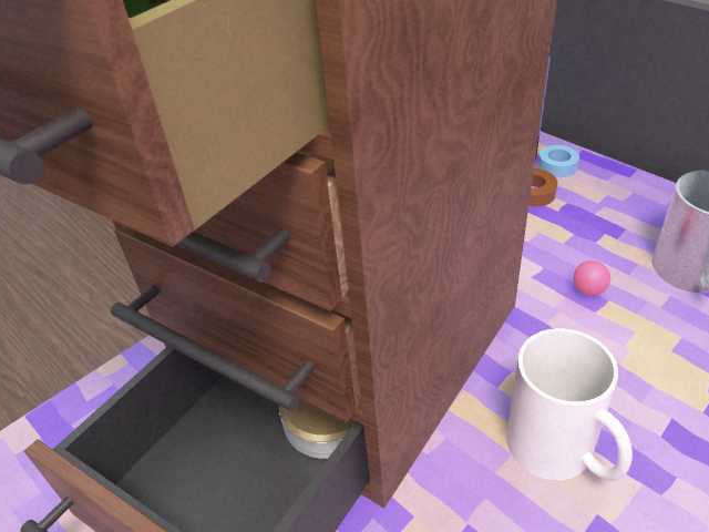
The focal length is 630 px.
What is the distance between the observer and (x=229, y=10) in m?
0.235

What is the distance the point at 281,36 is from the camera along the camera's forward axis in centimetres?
26.3

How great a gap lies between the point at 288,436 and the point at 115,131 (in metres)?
0.391

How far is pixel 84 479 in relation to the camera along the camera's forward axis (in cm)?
45.3

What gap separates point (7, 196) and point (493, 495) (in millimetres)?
2106

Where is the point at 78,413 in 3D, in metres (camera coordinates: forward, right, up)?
(0.634, -0.269, -0.144)

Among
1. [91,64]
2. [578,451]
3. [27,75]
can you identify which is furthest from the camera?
[578,451]

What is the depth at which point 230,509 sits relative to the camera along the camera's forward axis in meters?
0.530

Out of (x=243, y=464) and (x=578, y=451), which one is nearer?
(x=578, y=451)

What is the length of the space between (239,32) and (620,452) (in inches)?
15.95

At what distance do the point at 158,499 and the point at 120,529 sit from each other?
97 mm

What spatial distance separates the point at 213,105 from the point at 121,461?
0.410 metres

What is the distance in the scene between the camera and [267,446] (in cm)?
57.1

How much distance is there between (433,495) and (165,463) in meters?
0.236

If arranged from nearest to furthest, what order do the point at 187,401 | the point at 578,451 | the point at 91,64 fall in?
the point at 91,64, the point at 578,451, the point at 187,401

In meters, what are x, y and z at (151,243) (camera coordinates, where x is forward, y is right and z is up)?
(0.460, -0.144, 0.016)

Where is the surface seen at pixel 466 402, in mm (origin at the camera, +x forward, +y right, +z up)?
(605, 108, -132)

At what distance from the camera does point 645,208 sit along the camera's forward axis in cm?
80.3

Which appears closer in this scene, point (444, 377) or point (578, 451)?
point (578, 451)

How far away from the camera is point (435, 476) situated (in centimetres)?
55.2

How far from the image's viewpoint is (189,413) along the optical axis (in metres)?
0.604

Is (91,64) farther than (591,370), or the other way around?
(591,370)

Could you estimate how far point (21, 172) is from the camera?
0.204 metres
